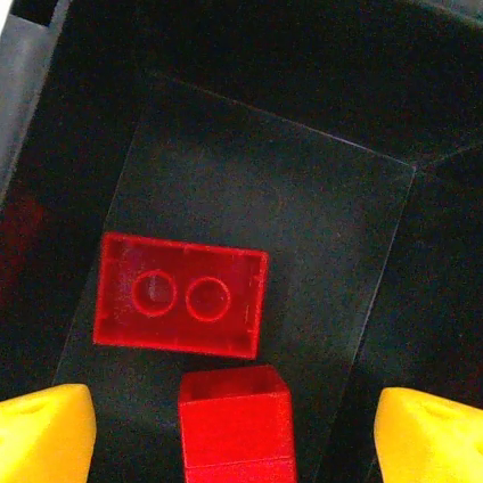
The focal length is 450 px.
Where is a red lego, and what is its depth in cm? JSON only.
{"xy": [238, 449], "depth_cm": 12.4}
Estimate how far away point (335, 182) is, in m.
0.16
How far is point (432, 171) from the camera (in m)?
0.15
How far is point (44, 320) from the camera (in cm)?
12.4
